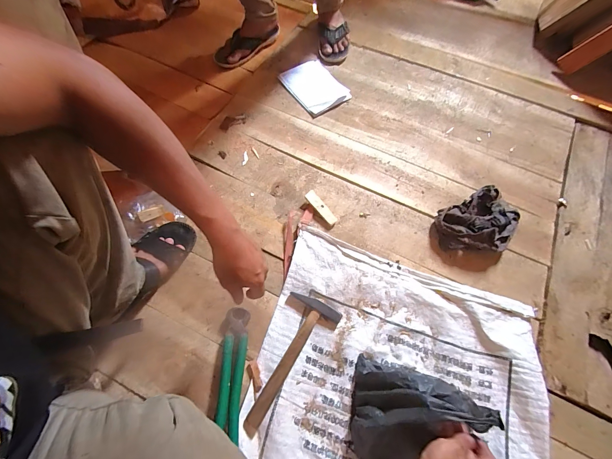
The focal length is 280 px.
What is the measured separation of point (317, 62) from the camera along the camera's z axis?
91.3cm

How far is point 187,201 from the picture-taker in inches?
13.09

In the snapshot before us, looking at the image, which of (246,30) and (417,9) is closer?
(246,30)

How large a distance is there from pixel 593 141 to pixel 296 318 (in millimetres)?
993

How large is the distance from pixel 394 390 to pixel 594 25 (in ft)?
3.936

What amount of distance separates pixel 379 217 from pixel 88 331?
606mm

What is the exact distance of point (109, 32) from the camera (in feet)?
2.951

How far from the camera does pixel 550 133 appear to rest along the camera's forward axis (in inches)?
32.29

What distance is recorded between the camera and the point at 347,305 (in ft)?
1.983

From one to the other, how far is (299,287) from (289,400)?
21.6cm

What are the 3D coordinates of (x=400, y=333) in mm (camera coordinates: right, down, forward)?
(202, 221, 591)

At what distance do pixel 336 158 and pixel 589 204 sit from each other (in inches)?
26.54

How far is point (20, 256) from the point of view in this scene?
0.268m

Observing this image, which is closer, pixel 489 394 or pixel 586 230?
pixel 489 394

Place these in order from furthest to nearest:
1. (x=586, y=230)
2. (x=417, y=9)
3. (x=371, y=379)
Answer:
(x=417, y=9), (x=586, y=230), (x=371, y=379)

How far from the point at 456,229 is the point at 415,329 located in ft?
0.833

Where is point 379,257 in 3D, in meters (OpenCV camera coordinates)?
(0.170, 0.066, 0.642)

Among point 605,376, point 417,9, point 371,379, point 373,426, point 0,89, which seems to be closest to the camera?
point 0,89

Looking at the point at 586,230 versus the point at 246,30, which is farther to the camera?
the point at 246,30

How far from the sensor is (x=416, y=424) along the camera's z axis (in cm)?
42.4

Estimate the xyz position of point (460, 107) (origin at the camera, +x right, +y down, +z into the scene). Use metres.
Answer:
(0.475, -0.376, 0.854)

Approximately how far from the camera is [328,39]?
91.5cm

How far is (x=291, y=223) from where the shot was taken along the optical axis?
665mm
